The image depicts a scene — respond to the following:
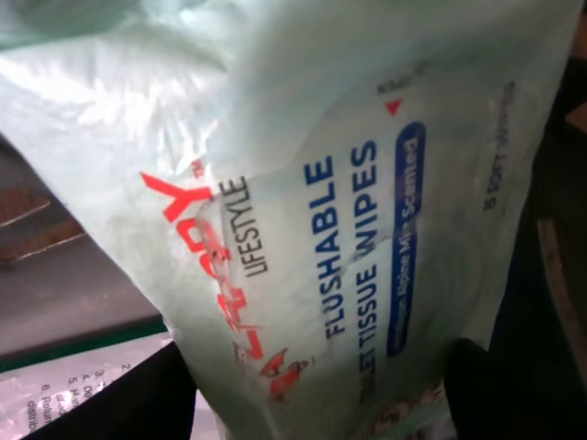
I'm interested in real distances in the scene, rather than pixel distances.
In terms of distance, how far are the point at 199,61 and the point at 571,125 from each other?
0.12m

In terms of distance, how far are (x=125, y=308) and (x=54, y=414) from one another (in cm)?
3.3

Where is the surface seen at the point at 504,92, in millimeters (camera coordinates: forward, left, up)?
(60, -33, 20)

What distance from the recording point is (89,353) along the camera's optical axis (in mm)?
113

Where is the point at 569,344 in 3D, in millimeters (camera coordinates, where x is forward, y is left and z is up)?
(118, -86, -39)

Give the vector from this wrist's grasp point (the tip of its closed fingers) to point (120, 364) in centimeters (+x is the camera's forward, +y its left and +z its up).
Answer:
(1.7, 5.3, -0.6)

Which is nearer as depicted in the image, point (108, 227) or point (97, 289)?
point (108, 227)

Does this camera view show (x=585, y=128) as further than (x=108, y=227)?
Yes

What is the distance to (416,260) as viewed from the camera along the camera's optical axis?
0.222ft

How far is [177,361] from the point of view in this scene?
0.09 m

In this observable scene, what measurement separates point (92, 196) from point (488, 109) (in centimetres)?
6.1

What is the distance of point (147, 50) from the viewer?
4.8 centimetres

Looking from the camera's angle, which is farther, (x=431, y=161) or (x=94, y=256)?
(x=94, y=256)

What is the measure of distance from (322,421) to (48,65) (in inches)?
3.07

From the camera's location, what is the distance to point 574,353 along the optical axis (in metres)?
0.12

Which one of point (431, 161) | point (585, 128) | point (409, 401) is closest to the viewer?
point (431, 161)

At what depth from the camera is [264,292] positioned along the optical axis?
2.45 inches

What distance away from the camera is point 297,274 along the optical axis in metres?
0.06

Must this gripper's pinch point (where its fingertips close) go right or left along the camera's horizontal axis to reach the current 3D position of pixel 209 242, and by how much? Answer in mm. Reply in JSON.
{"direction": "left", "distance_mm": 17}

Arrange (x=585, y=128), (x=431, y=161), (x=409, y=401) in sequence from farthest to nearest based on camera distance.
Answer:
(x=585, y=128) → (x=409, y=401) → (x=431, y=161)

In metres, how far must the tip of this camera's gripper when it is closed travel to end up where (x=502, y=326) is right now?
0.06

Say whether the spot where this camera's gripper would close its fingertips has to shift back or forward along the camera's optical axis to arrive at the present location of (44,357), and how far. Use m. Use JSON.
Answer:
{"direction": "forward", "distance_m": 0.018}

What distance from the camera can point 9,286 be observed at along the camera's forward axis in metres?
0.11

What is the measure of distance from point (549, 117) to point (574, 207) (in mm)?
30

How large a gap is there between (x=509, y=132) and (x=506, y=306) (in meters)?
0.07

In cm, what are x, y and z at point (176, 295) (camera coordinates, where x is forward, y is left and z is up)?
(6.6, 1.9, -1.2)

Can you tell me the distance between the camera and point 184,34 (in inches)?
1.88
